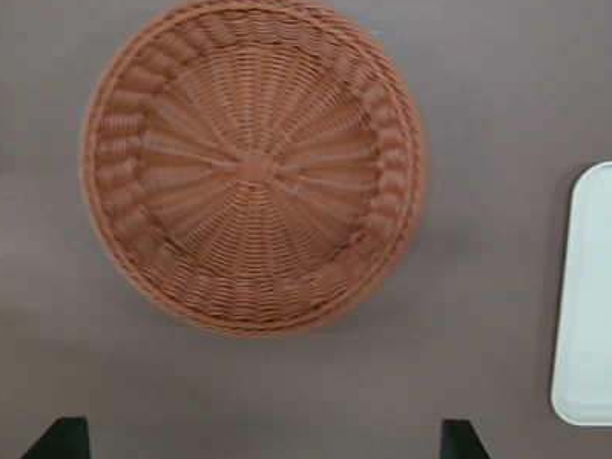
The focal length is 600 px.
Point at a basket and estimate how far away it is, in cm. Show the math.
Position in the image: (253, 145)
Edge pixels: (82, 162), (425, 162)
Span in the image = 425 - 82 = 343 px
Actual span ~ 28.8 cm
Distance from the camera = focal length * actual span / span in the image = 600 * 28.8 / 343 = 50.4 cm
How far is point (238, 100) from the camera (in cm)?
52.8
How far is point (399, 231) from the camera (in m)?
0.505
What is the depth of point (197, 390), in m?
0.607
